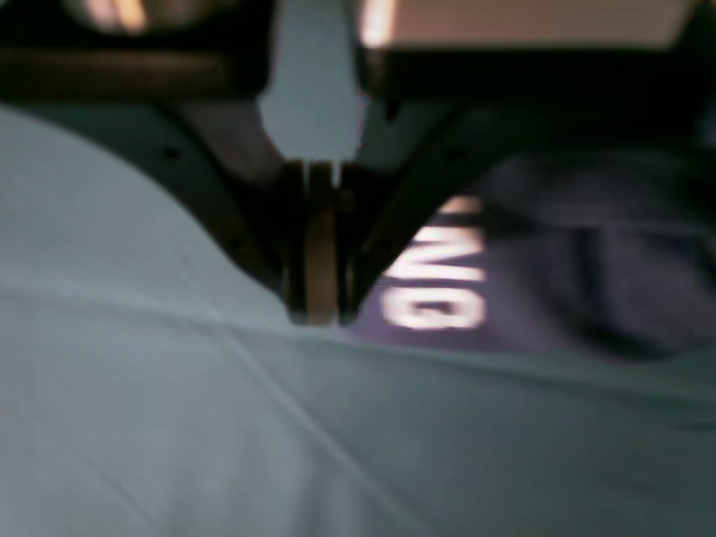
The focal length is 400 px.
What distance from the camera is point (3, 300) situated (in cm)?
21.3

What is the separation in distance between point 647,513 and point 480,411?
0.12m

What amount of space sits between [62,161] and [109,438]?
163mm

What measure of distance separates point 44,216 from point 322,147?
6.30 inches

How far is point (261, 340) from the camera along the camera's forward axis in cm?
22.7

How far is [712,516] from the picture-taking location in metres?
0.26

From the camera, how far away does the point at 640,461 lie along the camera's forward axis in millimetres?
253

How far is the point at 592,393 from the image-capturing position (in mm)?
245

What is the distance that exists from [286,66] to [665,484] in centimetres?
32.2

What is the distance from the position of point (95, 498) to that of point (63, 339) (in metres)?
0.10

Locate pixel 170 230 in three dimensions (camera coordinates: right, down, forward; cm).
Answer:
(-10.5, -2.1, 21.4)

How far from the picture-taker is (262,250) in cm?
8.2

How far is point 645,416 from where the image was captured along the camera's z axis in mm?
249

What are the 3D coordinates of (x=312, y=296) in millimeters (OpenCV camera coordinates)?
(-11, 7, 97)

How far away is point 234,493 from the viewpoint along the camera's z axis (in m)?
0.24

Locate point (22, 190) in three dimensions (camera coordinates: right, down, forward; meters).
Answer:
(-0.185, -0.043, 0.205)

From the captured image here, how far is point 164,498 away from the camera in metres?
0.24

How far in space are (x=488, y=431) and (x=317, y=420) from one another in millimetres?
99
